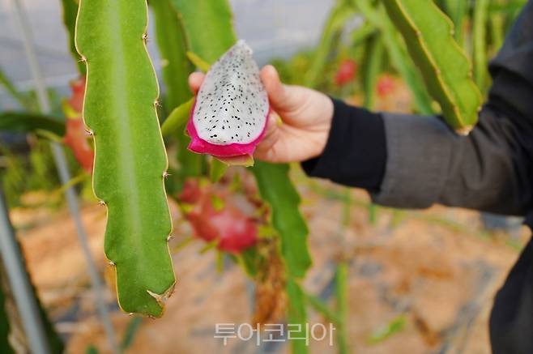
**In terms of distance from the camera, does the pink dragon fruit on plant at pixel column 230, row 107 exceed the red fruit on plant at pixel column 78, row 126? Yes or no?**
no

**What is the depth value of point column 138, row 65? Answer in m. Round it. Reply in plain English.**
It's about 0.56 meters away.

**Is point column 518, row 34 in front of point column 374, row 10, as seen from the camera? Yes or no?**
yes

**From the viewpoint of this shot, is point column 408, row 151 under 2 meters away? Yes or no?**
yes

